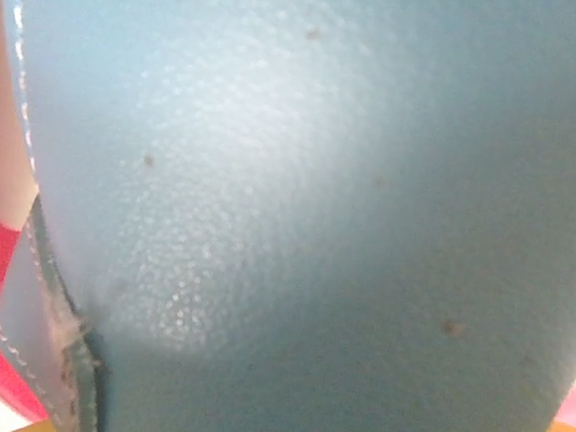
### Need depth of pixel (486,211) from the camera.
1.9 inches

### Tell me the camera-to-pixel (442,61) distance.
1.7 inches

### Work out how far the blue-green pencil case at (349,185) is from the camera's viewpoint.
1.8 inches

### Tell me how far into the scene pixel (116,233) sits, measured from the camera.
2.1 inches

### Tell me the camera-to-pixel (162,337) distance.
2.0 inches

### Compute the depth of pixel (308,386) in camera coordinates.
2.0 inches

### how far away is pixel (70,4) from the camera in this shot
1.9 inches

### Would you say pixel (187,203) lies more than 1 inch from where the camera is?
Yep

